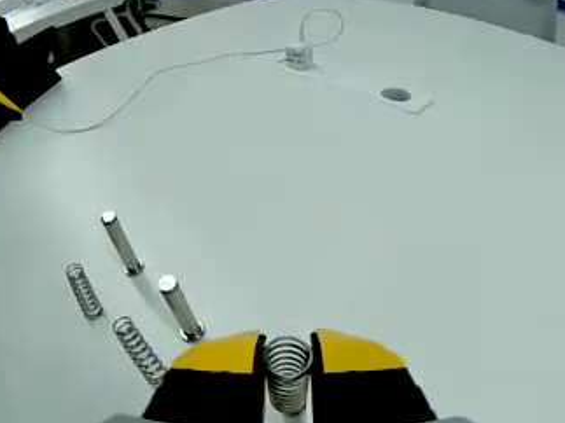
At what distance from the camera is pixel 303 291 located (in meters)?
0.254

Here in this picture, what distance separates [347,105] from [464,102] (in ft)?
0.545

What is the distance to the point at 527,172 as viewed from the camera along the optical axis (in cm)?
32.4

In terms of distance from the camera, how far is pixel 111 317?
24.3cm

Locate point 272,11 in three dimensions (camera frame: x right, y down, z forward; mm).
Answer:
(-30, -527, 874)

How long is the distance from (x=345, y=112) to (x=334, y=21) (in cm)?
44.4

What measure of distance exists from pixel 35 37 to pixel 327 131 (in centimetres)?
56.7

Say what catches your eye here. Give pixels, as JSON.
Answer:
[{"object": "spring", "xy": [285, 373]}]

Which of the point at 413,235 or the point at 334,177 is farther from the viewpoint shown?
the point at 334,177

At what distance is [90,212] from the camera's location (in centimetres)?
32.9

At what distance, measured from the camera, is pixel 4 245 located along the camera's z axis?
0.297 meters

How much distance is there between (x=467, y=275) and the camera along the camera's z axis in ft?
0.813

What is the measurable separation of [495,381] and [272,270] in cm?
17.5

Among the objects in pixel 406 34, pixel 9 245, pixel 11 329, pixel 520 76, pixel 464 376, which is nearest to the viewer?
pixel 464 376

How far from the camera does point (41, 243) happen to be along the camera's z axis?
0.299 meters

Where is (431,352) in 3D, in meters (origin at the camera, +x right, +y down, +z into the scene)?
(0.092, 0.092, 0.209)

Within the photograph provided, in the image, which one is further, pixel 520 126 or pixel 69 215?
pixel 520 126

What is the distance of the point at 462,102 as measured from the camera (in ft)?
1.439
